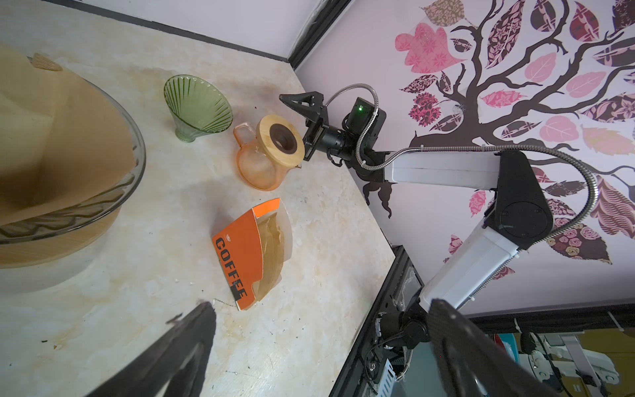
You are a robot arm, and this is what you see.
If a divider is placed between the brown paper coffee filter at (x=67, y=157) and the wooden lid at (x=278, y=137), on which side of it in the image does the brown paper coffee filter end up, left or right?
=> left
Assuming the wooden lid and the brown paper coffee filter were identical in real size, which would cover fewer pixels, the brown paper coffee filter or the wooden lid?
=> the wooden lid
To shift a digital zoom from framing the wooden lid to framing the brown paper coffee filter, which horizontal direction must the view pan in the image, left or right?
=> left
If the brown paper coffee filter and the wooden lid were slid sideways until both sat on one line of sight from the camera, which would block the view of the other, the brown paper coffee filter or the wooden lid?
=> the brown paper coffee filter
